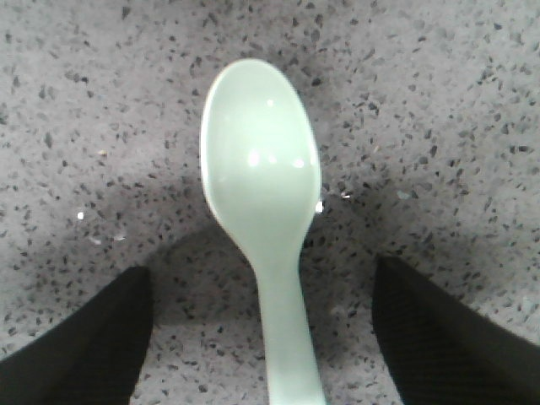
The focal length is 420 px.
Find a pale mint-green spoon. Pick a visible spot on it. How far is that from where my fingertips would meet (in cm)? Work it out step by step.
Where the fingertips would meet: at (260, 289), depth ≈ 12.0 cm
Pale mint-green spoon: at (259, 159), depth ≈ 11.5 cm
Forward = object depth - fingertip depth = 11.5 - 12.0 = -0.5 cm
Right of the fingertips ≈ 0.0 cm
Down from the fingertips ≈ -3.7 cm
Distance = sqrt(forward^2 + right^2 + down^2) = sqrt((-0.5)^2 + 0.0^2 + (-3.7)^2) = 3.7 cm
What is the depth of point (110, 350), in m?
0.092
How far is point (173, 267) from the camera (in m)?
0.129
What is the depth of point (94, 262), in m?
0.128
